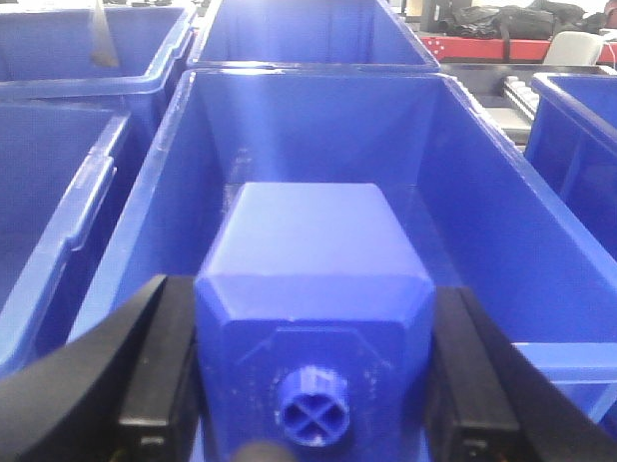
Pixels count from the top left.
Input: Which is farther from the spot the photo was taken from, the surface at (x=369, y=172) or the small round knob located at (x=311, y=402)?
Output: The more distant is the surface at (x=369, y=172).
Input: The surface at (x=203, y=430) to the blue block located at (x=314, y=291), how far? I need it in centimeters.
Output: It comes to 4.0 cm.
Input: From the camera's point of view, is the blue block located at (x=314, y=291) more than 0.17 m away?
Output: nope
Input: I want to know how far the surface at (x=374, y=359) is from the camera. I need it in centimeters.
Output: It's 8.3 cm away.
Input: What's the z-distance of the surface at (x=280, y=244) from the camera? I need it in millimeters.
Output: 94 mm.
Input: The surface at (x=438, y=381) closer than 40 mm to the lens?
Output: nope
